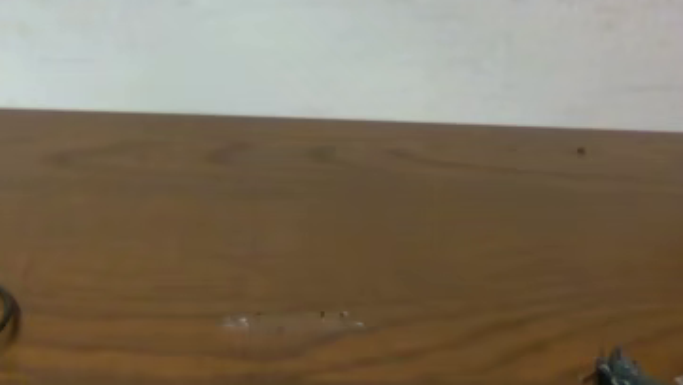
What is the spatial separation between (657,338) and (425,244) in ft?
0.497

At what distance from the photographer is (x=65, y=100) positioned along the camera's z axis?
1.863 ft

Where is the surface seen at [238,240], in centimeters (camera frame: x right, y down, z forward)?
(-7.2, 3.4, 42.2)

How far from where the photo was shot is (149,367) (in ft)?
1.023

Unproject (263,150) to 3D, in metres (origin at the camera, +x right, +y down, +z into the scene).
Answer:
(-0.071, -0.038, 0.546)

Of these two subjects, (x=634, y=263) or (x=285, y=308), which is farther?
(x=634, y=263)

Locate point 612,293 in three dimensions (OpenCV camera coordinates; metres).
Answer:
(0.177, 0.067, 0.425)

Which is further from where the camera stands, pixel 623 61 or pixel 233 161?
pixel 623 61

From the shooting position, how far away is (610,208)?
529 millimetres

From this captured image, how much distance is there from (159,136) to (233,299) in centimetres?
23.5

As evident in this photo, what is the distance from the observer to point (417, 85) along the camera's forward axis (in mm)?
621

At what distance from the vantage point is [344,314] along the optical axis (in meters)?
0.369

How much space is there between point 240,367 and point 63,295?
12.1 centimetres

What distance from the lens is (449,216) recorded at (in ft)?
1.592

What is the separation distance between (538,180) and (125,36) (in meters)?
0.393

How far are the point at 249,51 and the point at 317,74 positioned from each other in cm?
6.9

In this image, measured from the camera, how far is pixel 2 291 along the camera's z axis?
1.128ft

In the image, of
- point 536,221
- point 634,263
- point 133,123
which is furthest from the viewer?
point 133,123

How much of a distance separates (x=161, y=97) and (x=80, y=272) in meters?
0.258

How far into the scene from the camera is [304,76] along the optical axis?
23.52 inches

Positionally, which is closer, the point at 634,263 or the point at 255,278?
the point at 255,278

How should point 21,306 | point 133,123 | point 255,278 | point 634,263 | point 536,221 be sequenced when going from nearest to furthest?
point 21,306 → point 255,278 → point 634,263 → point 536,221 → point 133,123

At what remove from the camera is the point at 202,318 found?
0.350m
